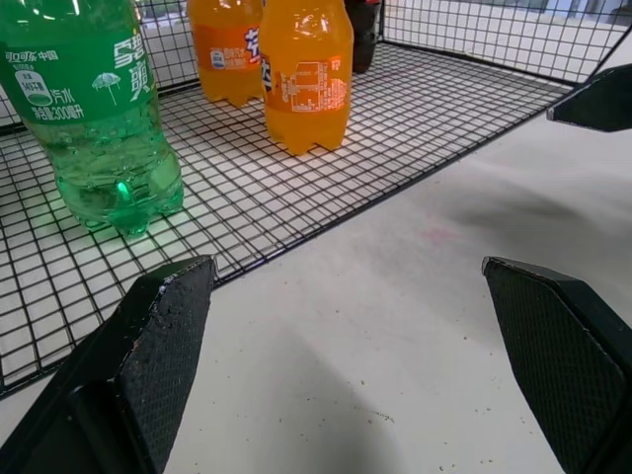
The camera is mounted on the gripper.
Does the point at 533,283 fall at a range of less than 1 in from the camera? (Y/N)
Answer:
N
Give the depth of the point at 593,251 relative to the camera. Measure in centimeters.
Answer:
19.7 cm
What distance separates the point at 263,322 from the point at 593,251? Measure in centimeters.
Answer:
17.0 cm
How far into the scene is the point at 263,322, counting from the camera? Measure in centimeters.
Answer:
16.7 cm
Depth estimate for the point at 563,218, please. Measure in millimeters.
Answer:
219 mm
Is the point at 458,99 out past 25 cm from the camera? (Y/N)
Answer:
Y
